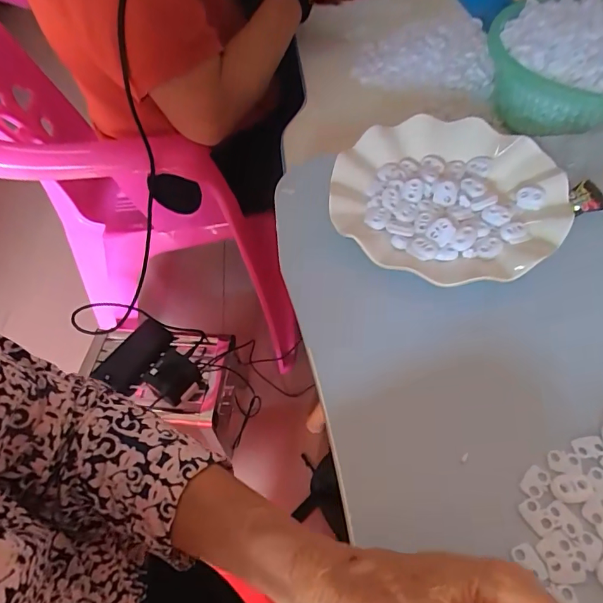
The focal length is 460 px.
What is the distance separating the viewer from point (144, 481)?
0.26 metres

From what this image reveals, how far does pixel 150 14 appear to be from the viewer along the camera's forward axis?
0.62m

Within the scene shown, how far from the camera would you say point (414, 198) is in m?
0.37

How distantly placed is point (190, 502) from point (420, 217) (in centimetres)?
25.8

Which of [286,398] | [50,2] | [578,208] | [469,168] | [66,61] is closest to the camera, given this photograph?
[578,208]

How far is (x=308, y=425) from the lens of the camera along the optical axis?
1.02 metres

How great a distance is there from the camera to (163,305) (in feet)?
5.08

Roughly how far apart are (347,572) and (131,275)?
0.88 meters

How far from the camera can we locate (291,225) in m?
0.48

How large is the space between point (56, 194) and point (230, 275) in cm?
52.5

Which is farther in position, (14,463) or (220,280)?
(220,280)

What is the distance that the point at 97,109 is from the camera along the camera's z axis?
0.69 metres

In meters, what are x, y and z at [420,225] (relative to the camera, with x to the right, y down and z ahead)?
(0.092, -0.058, 0.354)

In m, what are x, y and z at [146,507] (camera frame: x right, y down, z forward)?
(-0.089, 0.118, 0.262)

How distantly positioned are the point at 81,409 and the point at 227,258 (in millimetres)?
981

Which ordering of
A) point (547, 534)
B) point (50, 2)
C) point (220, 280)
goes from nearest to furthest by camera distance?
1. point (547, 534)
2. point (50, 2)
3. point (220, 280)

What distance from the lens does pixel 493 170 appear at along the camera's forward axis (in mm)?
389

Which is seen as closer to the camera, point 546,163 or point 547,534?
point 547,534

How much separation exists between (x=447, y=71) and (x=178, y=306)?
1.15m

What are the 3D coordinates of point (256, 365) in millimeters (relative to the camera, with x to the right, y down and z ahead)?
(-109, 154, 1109)

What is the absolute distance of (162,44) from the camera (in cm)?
63.1

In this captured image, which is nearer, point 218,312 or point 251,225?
point 251,225

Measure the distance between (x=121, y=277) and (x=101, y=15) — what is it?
53.8cm
